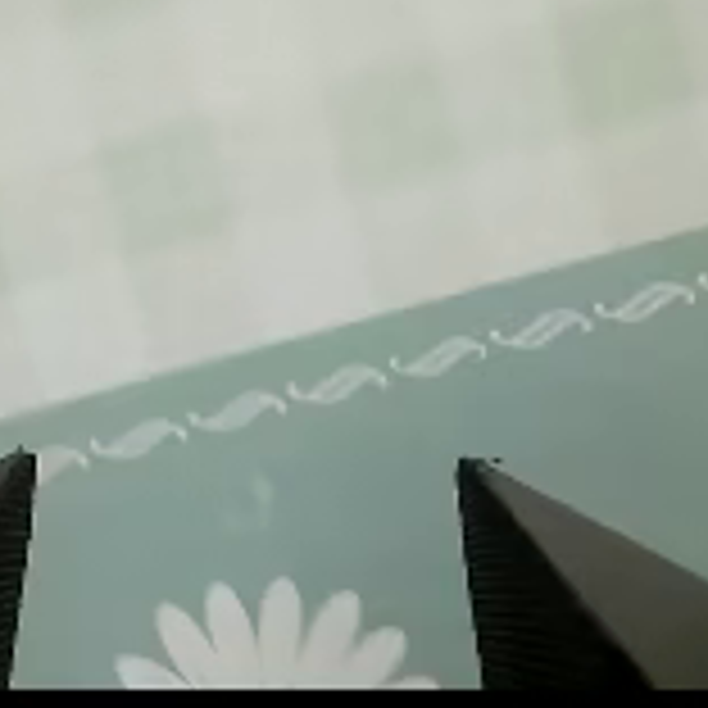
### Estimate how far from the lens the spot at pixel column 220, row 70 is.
0.358 meters

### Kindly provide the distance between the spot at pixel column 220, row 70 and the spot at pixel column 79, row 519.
0.158 meters

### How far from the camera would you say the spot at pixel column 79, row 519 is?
0.364 meters

